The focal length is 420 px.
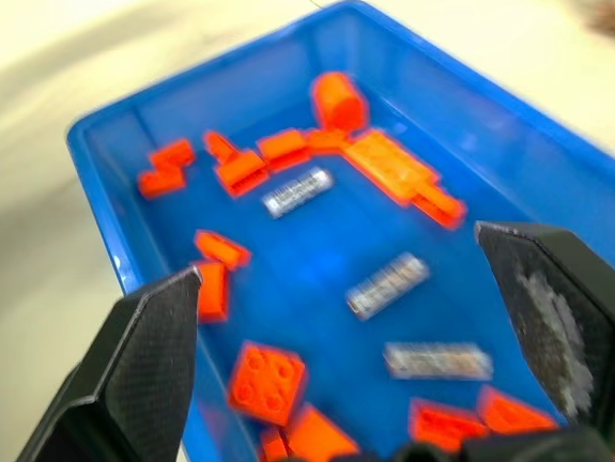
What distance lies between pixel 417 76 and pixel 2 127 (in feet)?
1.125

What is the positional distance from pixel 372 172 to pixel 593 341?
222 mm

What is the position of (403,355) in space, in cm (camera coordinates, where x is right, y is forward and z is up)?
(4.8, 20.8, -6.2)

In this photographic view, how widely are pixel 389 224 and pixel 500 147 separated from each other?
7.8 cm

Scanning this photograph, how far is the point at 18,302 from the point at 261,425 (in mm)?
175

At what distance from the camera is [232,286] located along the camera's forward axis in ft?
0.806

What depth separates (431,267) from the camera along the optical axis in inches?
9.76

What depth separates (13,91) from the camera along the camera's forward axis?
1.268 feet

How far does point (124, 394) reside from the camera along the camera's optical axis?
0.205 feet

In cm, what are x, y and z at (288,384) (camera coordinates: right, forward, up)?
(-0.9, 20.2, -7.4)

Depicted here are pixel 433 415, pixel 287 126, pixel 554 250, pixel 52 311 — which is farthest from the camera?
pixel 287 126

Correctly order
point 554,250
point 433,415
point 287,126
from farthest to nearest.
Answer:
point 287,126, point 433,415, point 554,250

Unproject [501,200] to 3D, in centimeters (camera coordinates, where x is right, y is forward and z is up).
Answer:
(11.8, 25.8, 1.9)

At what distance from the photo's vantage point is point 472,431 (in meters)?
0.187

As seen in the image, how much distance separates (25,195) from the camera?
0.303 m

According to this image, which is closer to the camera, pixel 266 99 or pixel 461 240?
pixel 461 240

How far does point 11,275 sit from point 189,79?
176 millimetres

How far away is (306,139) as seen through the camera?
302 millimetres

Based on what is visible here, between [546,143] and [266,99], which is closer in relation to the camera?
[546,143]

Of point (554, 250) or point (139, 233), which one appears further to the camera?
point (139, 233)

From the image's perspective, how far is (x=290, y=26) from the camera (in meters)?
0.300

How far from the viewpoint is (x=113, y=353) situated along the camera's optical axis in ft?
0.208

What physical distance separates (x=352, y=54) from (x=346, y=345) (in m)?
0.223
